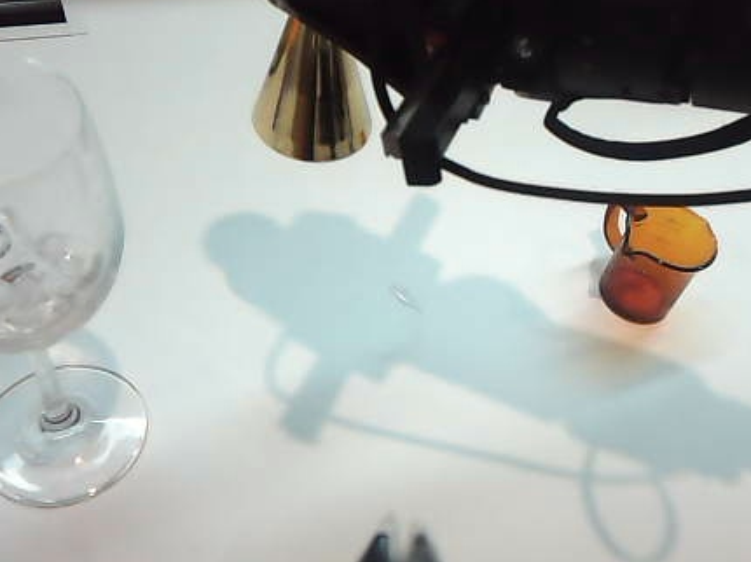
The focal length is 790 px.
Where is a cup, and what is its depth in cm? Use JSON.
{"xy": [661, 245], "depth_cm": 48.9}
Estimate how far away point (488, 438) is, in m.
0.434
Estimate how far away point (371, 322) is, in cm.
46.6
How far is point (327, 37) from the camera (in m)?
0.286
